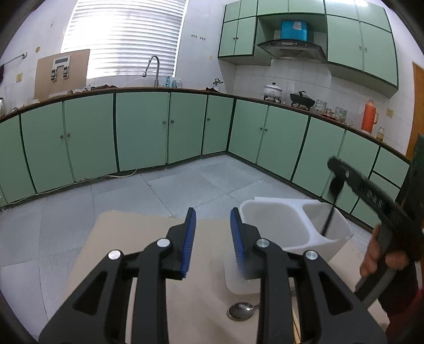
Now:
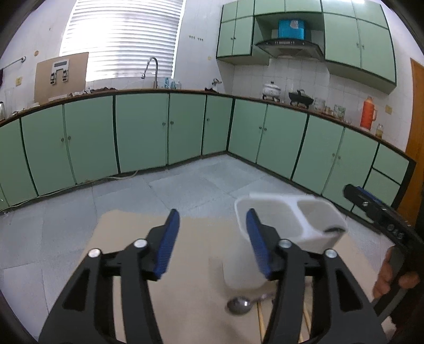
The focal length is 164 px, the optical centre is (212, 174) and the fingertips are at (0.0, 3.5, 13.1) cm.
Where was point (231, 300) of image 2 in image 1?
[233, 306]
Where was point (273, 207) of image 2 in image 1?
[278, 211]
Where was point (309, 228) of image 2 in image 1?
[315, 233]
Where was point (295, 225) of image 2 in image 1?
[302, 230]
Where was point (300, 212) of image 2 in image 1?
[306, 217]
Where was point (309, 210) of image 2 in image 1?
[315, 214]
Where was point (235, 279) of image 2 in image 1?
[237, 284]
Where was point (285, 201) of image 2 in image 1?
[291, 205]
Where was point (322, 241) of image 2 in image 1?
[328, 246]
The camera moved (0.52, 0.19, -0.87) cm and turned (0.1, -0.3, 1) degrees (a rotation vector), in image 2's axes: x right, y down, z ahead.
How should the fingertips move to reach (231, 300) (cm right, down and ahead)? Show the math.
Same point in image 1: (233, 306)
Lens distortion: too large to triangulate
Estimated depth ≈ 16.5 cm
Right of the camera ≈ 2.5 cm
Down from the camera ≈ 16.6 cm
Offset = (right, down, depth) - fingertips = (2.5, 16.6, 16.5) - (0.0, 3.5, 13.1) = (2.5, 13.1, 3.4) cm
If I closed now, would that point be between the fingertips? no
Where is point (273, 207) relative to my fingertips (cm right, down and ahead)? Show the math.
Same point in image 1: (278, 211)
Lens distortion: small
Corrected for the turn = (278, 211) rotated by (-0.1, 0.3, -1) degrees = (280, 210)
Parallax in x = 280 - 273 = 7 px, too small to triangulate
Estimated depth ≈ 18.6 cm
Right of the camera ≈ 7.4 cm
Down from the camera ≈ 4.1 cm
Offset = (right, down, depth) - fingertips = (7.4, 4.1, 18.6) - (0.0, 3.5, 13.1) = (7.4, 0.6, 5.5) cm
If I closed now, would that point be between the fingertips? no
